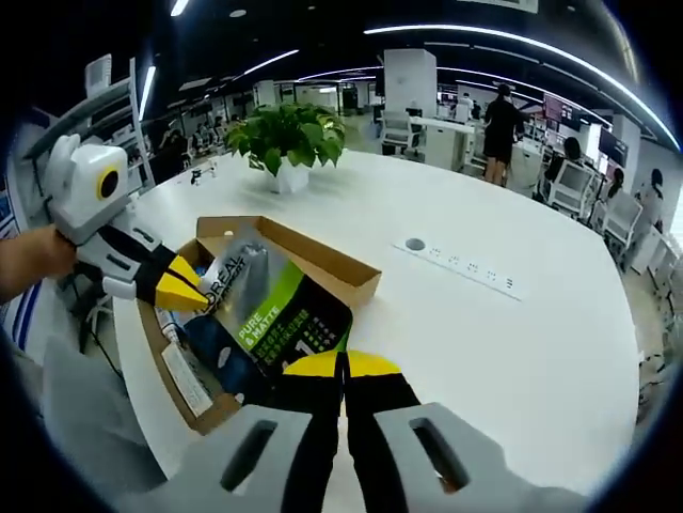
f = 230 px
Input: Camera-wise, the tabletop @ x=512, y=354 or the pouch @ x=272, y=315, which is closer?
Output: the pouch
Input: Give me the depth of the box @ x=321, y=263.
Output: 37.9 cm
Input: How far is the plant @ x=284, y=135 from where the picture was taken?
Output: 54.5 cm
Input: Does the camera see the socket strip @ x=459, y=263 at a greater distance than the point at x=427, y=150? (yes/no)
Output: no
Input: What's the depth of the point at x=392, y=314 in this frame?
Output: 31.8 cm
